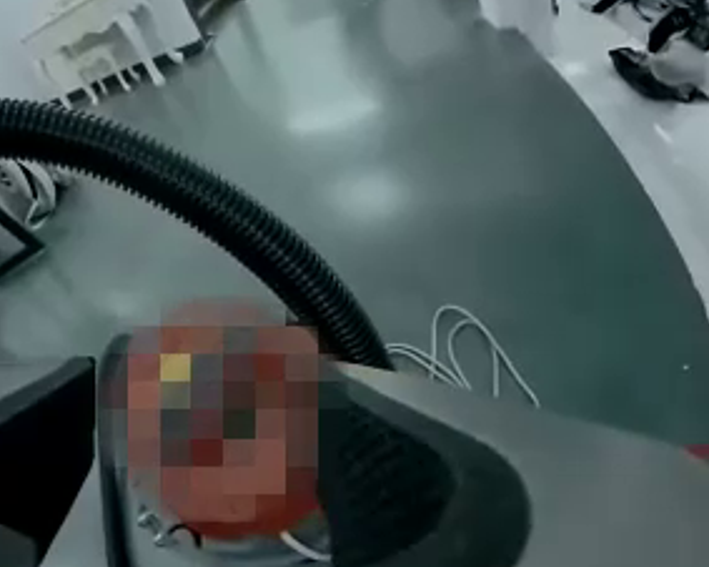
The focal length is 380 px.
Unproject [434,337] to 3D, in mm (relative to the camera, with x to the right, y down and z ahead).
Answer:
(159, 107, 819)

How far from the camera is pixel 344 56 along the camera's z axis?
1.646m

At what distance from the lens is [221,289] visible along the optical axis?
3.234 feet

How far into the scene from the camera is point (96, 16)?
5.376ft

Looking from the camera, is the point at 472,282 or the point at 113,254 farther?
the point at 113,254

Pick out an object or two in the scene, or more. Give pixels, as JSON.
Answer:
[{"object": "hose", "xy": [71, 149]}, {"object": "vacuum", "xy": [221, 437]}]

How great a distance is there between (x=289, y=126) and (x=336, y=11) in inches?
50.94

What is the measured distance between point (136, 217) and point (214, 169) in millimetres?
360

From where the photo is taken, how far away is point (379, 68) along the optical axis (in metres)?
1.495

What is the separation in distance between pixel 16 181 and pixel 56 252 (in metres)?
0.415

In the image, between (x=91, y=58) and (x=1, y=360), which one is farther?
(x=91, y=58)

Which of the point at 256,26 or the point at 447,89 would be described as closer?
the point at 447,89

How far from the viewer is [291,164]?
48.97 inches

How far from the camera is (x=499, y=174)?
101.9 cm

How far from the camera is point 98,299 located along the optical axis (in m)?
1.034

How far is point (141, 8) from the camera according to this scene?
5.945 ft

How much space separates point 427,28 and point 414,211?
1168mm

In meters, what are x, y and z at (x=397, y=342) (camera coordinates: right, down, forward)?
(0.086, 0.118, 0.828)
